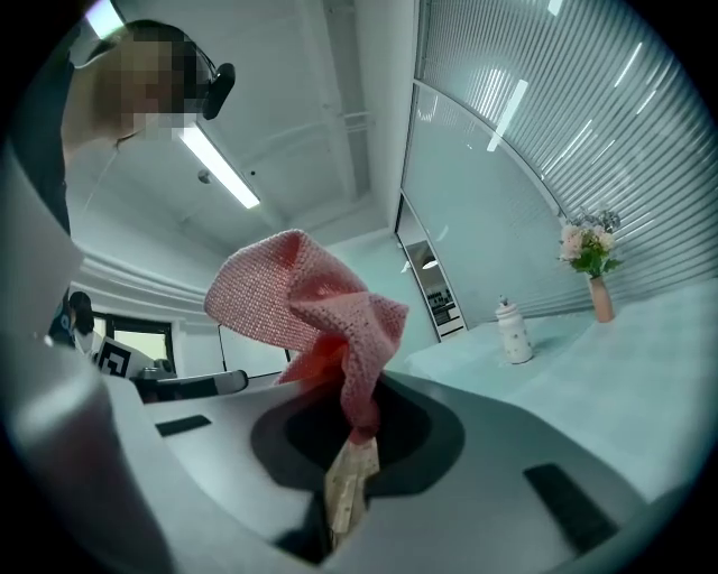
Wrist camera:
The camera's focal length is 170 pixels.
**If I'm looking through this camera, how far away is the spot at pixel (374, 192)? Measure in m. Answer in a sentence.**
From the lens, the spot at pixel (374, 192) is about 2.77 m away.

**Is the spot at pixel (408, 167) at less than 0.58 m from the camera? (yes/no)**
No.

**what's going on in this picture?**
a gripper is holding up a pink cloth beside a pale table, with a person wearing headgear standing close by in a bright indoor room.

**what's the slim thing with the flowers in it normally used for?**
displaying flowers

